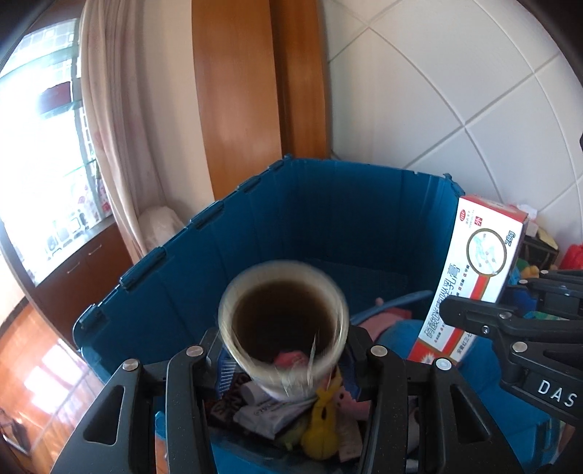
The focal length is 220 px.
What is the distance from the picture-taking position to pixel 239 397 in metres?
0.251

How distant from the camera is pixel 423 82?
42.9 centimetres

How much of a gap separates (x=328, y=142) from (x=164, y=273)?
584 millimetres

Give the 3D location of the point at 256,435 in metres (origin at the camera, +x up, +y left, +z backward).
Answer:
(-0.242, 0.040, -0.214)

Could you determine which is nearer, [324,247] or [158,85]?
[324,247]

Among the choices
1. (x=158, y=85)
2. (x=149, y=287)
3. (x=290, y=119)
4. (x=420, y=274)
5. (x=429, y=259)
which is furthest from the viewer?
(x=158, y=85)

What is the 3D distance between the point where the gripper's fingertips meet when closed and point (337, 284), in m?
0.468

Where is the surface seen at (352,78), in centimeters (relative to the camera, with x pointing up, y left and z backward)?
(51.5, -19.8, -51.6)

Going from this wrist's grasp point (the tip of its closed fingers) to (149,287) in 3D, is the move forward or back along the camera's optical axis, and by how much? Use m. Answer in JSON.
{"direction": "forward", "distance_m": 0.067}

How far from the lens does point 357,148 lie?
2.113 feet

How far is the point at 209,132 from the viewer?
65.1 cm

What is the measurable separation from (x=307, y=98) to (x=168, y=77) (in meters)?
0.807

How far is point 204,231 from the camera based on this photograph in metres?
0.272

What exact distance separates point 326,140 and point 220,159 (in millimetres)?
359

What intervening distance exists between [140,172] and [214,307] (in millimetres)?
1127

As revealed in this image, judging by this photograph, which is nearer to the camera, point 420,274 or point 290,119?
point 420,274

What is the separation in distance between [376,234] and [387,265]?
102 millimetres

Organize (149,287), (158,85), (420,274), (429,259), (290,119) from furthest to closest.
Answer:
1. (158,85)
2. (290,119)
3. (420,274)
4. (429,259)
5. (149,287)

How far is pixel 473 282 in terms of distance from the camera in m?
0.101

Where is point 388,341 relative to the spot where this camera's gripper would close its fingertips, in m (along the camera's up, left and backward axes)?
(-0.080, -0.126, -0.112)

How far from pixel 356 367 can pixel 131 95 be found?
1386 millimetres

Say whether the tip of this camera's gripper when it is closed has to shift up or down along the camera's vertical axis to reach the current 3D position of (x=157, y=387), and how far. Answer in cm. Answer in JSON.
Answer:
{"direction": "down", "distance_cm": 1.8}

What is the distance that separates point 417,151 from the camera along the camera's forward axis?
0.564 meters

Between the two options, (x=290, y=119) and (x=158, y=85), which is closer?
(x=290, y=119)

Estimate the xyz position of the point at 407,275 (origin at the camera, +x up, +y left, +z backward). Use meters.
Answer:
(-0.076, -0.340, -0.569)

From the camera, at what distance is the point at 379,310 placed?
13.01 inches

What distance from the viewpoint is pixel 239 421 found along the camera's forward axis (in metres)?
0.227
